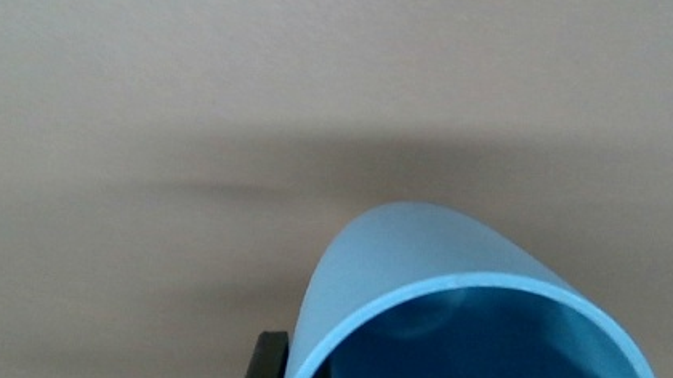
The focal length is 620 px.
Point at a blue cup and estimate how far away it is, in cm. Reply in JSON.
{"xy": [433, 319], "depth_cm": 23.6}
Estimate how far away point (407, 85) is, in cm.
27.0
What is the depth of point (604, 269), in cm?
28.6
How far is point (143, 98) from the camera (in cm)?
26.7
